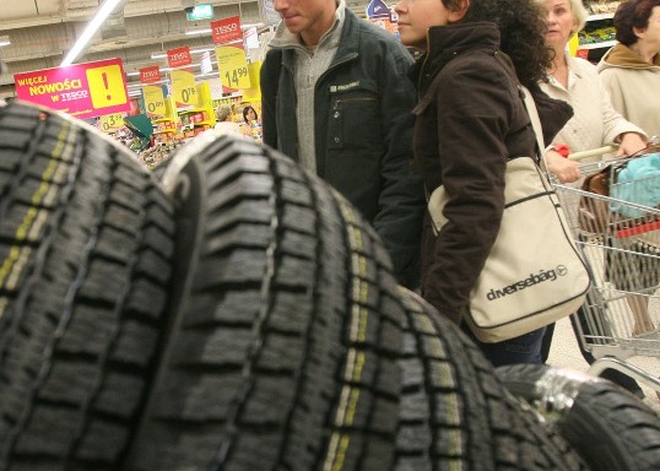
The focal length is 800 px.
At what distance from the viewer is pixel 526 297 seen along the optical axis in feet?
5.78

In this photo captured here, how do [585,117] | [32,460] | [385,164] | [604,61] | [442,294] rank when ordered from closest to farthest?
[32,460] → [442,294] → [385,164] → [585,117] → [604,61]

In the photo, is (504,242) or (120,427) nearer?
(120,427)

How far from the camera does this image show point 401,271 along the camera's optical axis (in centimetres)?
202

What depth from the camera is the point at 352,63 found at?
2037 millimetres

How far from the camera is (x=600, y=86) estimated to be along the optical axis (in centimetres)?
305

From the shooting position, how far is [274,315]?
53 cm

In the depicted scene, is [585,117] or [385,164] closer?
[385,164]

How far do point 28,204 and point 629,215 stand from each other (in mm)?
2059

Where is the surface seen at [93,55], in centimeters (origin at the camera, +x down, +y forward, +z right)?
(-592, 2612, -779)

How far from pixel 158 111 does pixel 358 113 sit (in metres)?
16.6

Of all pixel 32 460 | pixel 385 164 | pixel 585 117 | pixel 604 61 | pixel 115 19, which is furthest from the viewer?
pixel 115 19

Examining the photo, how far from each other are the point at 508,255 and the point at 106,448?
1.39 m

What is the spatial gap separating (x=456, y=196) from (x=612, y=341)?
3.20ft

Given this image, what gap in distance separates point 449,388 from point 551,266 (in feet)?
3.82

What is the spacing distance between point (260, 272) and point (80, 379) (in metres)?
0.14

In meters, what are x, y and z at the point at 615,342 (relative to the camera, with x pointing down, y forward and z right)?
(0.31, 2.35, 0.82)

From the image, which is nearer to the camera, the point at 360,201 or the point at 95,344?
the point at 95,344

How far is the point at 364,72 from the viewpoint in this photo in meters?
2.02

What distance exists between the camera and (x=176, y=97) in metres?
16.4

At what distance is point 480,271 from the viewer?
1.73 metres

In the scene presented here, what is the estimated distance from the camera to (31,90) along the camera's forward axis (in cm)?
1454

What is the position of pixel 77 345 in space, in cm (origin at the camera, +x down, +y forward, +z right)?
(7, 48, -16)
